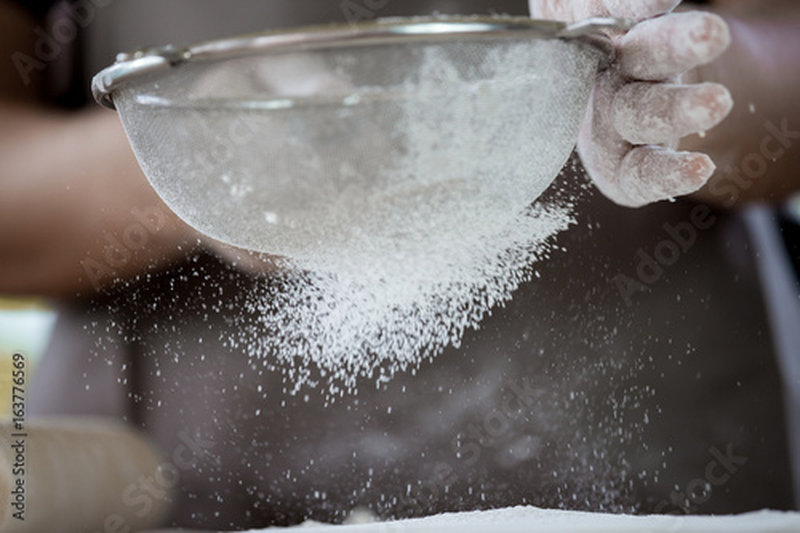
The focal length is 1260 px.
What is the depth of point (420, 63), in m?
0.479
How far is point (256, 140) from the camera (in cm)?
49.7
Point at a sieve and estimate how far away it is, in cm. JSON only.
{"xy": [357, 127], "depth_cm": 48.7}
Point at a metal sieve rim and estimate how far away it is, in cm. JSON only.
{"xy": [351, 36], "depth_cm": 45.4}
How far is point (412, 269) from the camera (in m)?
0.546
